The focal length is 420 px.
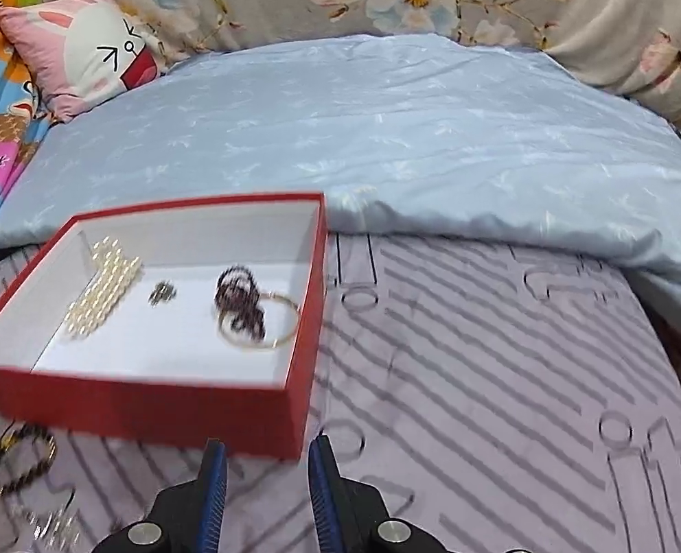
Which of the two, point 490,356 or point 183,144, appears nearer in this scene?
point 490,356

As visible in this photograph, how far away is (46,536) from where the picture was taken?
16.5 cm

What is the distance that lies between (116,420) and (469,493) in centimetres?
19.8

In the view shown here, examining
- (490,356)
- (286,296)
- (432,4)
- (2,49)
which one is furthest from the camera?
(432,4)

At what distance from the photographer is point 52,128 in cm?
72.4

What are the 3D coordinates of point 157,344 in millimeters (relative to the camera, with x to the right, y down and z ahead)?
(-132, 47, 285)

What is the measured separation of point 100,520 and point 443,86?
2.540 feet

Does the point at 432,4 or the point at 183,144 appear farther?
the point at 432,4

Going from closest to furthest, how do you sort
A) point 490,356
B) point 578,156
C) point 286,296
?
point 490,356, point 286,296, point 578,156

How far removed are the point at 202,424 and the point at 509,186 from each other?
1.153 ft

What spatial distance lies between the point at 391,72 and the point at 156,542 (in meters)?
0.852

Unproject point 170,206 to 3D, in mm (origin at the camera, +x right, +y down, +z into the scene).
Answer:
(-136, -61, 327)

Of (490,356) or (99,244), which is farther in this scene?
(99,244)

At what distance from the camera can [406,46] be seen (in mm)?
904

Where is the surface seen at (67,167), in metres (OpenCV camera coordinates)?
(-0.378, -0.174, 0.508)

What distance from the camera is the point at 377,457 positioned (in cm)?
21.4

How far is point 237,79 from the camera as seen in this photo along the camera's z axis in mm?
795

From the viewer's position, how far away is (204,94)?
0.722m

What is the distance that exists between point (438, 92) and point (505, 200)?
0.373 meters

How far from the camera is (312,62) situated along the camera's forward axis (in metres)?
0.873

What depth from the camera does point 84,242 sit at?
344mm

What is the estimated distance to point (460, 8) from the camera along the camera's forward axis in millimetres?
882

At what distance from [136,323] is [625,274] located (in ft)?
1.482
